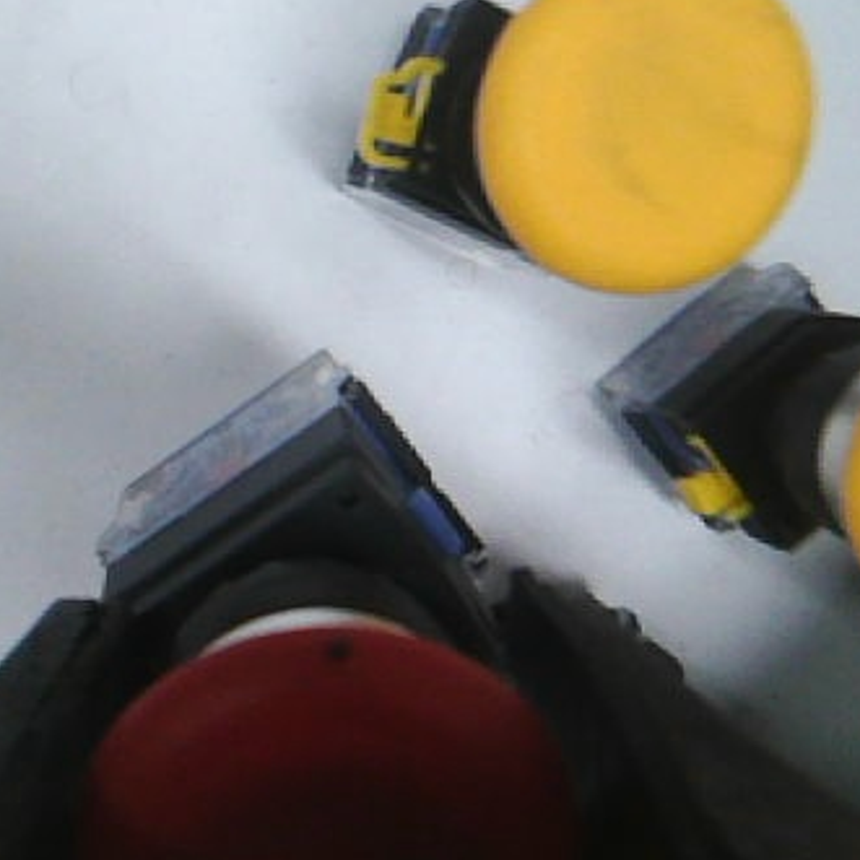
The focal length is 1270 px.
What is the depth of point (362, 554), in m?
0.132
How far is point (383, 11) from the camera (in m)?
0.205
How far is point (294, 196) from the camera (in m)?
0.208
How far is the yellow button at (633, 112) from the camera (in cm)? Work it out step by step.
Actual size: about 3.7 cm
Edges: (488, 64), (799, 168)
Size in pixels = sqrt((799 - 488)^2 + (168 - 64)^2) = 328 px
Distance = focal length * actual size / size in pixels = 1270 * 3.7 / 328 = 14.3 cm
